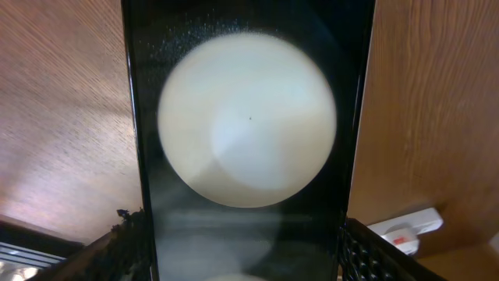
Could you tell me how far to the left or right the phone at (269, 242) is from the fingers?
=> right 0.8 cm
